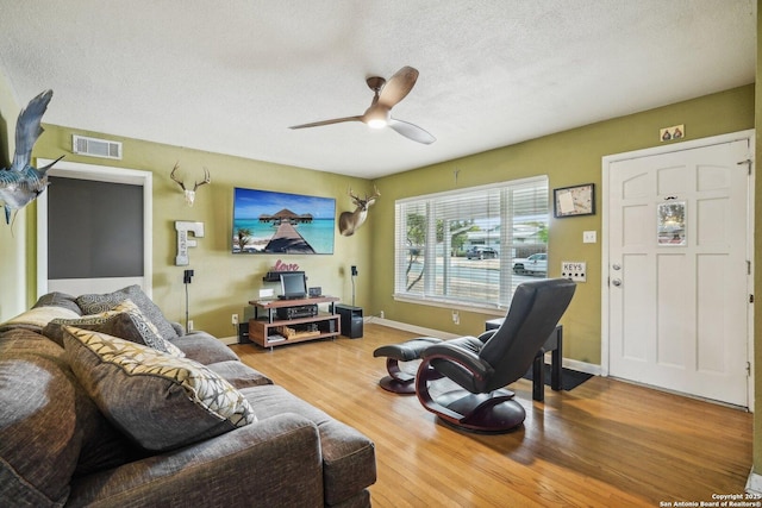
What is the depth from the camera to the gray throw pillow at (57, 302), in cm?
238.1
